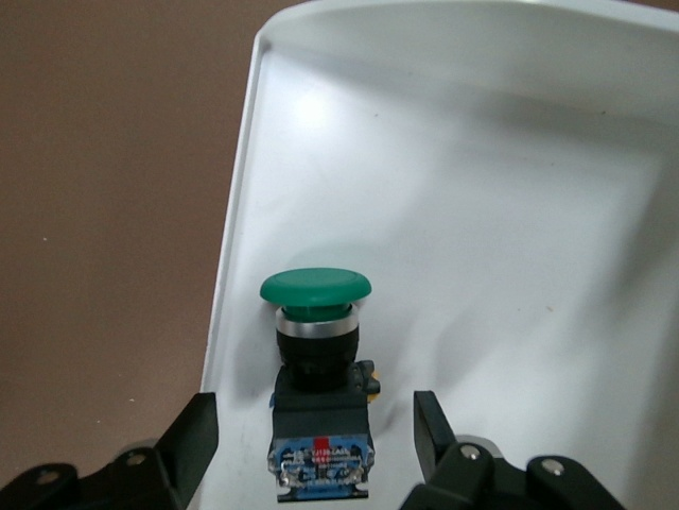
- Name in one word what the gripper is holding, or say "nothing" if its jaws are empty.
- Nothing
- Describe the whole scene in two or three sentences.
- A push button switch with a mushroom-shaped green cap and a black body lies in a white tray on a plain brown surface. Two black gripper fingers reach in from the bottom edge, open on either side of the switch.
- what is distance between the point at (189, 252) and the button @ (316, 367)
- 14.2 cm
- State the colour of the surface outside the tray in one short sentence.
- The surface is brown.
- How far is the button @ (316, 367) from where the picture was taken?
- 13.4 cm
